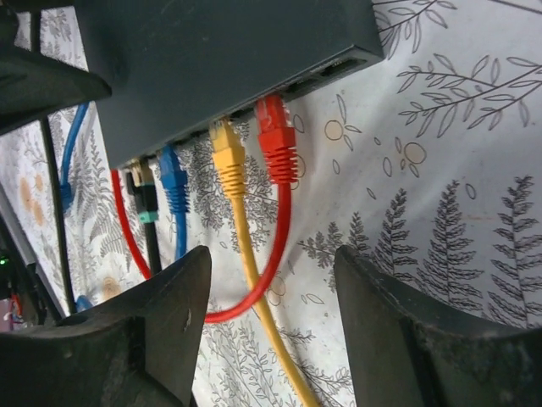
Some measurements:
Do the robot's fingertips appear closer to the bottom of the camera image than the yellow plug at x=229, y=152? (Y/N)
Y
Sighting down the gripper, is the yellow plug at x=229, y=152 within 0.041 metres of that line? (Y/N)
Y
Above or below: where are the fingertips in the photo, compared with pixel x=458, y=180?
below
